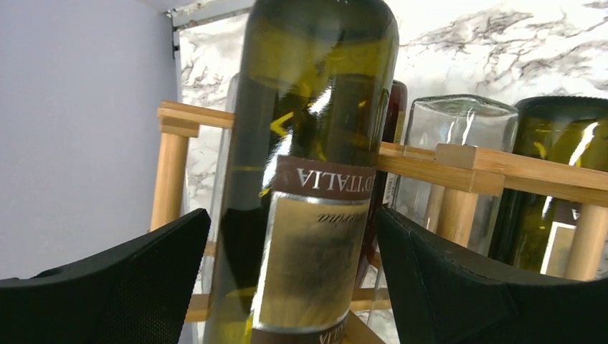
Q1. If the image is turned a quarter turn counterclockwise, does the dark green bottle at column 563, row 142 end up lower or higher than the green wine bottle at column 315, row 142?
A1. higher

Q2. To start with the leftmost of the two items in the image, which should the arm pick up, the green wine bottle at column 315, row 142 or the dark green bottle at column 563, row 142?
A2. the green wine bottle

